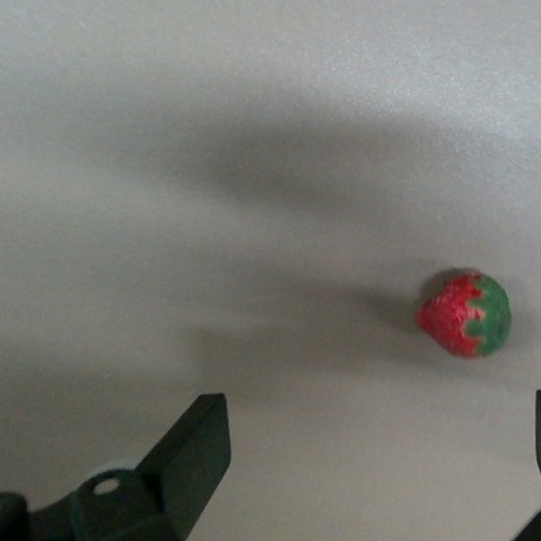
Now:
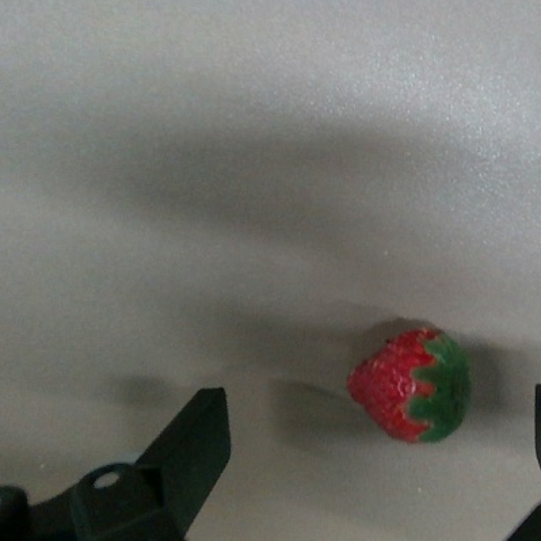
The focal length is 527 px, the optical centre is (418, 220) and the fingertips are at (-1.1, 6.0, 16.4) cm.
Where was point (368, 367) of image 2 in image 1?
[432, 303]
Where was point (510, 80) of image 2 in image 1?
[527, 76]
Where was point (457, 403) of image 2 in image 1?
[502, 327]
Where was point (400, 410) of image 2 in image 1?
[459, 331]
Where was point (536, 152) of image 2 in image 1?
out of view
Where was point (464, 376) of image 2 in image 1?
[506, 308]
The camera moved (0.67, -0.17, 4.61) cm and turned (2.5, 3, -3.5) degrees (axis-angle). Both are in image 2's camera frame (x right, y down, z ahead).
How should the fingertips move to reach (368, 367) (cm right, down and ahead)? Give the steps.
Match in image 1: (432, 303)
Lens distortion: small
Corrected for the turn = (432, 303) rotated by (-2.5, -3, 3.5) degrees = (399, 327)
Parallax in y = 327 - 367 = -40 px
Pixels from centre = 327 - 220 = 107 px
Depth = (focal length · move down - pixels from centre · move ahead) / parallax = (527 · (-0.17) - 107 · 4.61) / (-40) = (-89.59 - 493.27) / (-40) = -582.86 / (-40) = 14.6 cm
Right of the camera = (x - centre x) · depth / focal length = (368 - 418) · 14.6 / 527 = -1.4 cm
Down from the camera = (y - centre y) · depth / focal length = (367 - 220) · 14.6 / 527 = 4.1 cm
Offset = (right, down, depth) - fingertips = (-1.4, 4.1, 14.6) - (-1.1, 6.0, 16.4) = (-0.3, -1.9, -1.8) cm
Between the fingers? no
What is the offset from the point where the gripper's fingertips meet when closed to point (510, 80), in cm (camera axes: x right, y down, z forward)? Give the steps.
Match in image 1: (527, 76)
Lens distortion: small
Corrected for the turn = (527, 76) rotated by (-2.5, -3, 3.5) degrees = (505, 108)
Parallax in y = 108 - 80 = 28 px
Pixels from centre = 108 - 220 = -112 px
Depth = (focal length · move down - pixels from centre · move ahead) / parallax = (527 · (-0.17) - (-112) · 4.61) / 28 = (-89.59 - (-516.32)) / 28 = 426.73 / 28 = 15.2 cm
Right of the camera = (x - centre x) · depth / focal length = (510 - 418) · 15.2 / 527 = 2.7 cm
Down from the camera = (y - centre y) · depth / focal length = (80 - 220) · 15.2 / 527 = -4.0 cm
Offset = (right, down, depth) - fingertips = (2.7, -4.0, 15.2) - (-1.1, 6.0, 16.4) = (3.8, -10.0, -1.2) cm
Between the fingers? no
